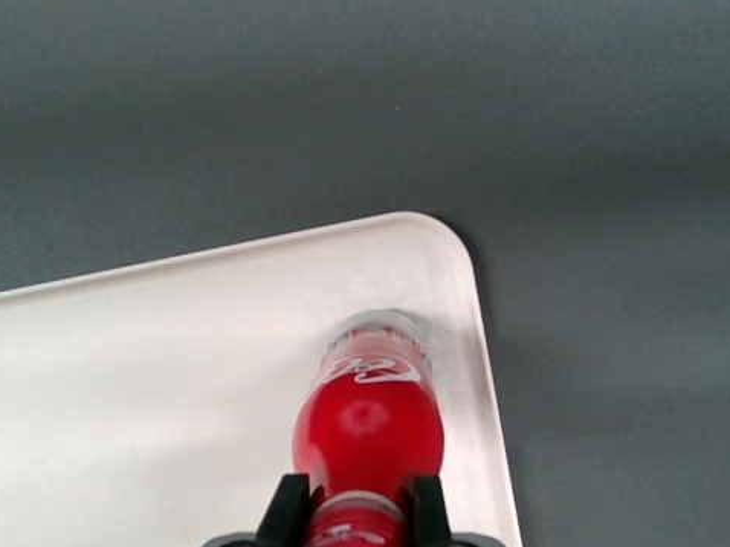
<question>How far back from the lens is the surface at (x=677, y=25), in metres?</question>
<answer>Estimated at 0.29 m.</answer>
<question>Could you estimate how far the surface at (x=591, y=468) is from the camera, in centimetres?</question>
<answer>Somewhere near 30 cm.</answer>
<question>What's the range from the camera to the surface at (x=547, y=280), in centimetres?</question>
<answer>Roughly 30 cm from the viewpoint.</answer>
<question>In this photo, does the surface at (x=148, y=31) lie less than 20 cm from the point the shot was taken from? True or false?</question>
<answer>False</answer>
